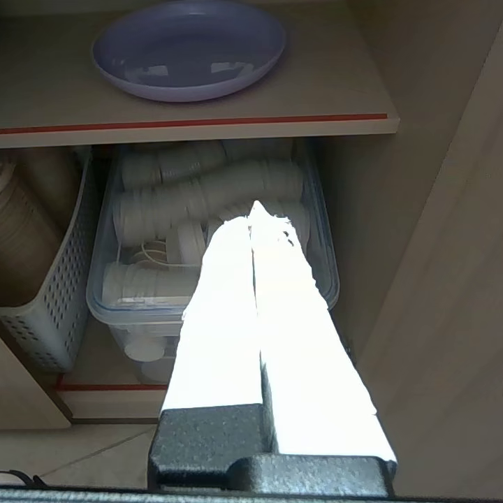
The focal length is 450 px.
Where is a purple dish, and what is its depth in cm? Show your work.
Position in the image: (190, 49)
Edge pixels: (92, 51), (283, 51)
Apparent size = 283 - 92 = 191 px
Real size ≈ 19.9 cm
Distance from the camera = focal length * real size / apparent size = 450 * 19.9 / 191 = 46.9 cm
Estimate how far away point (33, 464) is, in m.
0.700
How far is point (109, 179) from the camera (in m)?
0.674
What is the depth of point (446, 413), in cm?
34.2
